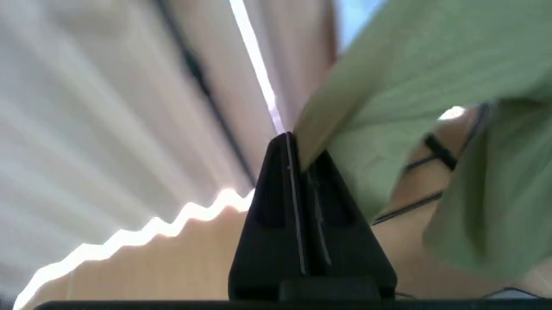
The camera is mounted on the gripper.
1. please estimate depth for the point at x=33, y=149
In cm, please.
75.2 cm
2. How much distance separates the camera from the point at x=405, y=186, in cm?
107.7 cm
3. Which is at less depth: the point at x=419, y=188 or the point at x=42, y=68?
the point at x=42, y=68
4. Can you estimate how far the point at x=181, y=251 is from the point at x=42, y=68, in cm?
81.8 cm
